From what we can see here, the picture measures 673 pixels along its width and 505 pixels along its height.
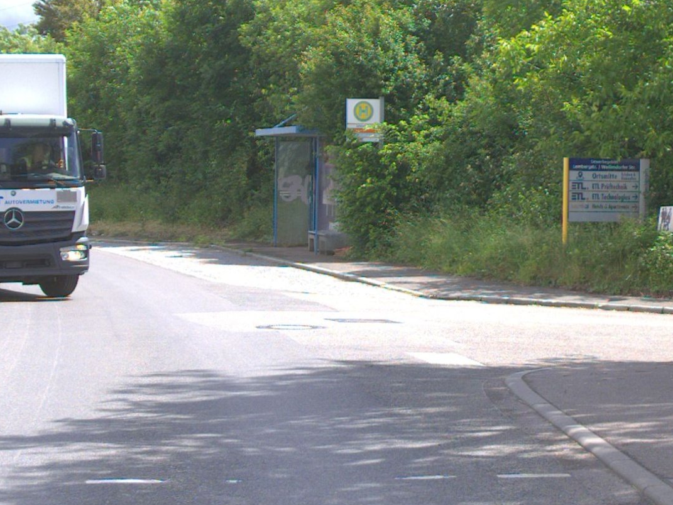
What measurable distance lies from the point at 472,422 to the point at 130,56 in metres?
64.3

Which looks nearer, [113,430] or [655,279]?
[113,430]

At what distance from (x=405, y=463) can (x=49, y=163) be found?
2044cm

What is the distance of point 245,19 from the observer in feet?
200

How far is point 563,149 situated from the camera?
3705 cm

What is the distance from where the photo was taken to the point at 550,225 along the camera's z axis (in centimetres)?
3655

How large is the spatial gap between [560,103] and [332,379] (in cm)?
2817

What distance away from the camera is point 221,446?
1251 centimetres

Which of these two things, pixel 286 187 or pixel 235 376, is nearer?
pixel 235 376

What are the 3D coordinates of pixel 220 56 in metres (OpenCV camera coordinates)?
(-3.36, -5.64, 62.34)

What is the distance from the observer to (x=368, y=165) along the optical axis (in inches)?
1801

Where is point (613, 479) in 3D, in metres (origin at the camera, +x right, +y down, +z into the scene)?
(1.42, 1.15, 11.03)

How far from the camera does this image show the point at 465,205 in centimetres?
4332

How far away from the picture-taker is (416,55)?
1815 inches

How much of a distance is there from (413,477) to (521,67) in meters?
27.3

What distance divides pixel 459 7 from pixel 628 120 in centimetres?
1227

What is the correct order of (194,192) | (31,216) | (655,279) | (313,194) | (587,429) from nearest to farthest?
(587,429) < (31,216) < (655,279) < (313,194) < (194,192)

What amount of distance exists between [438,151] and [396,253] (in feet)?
8.19

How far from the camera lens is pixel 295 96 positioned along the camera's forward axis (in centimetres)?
5294

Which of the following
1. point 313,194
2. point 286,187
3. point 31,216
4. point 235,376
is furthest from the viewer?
point 286,187

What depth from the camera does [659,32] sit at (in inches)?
1505

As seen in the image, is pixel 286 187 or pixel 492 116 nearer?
pixel 492 116

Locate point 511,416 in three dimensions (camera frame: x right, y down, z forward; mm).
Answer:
(1145, 1062, 14072)
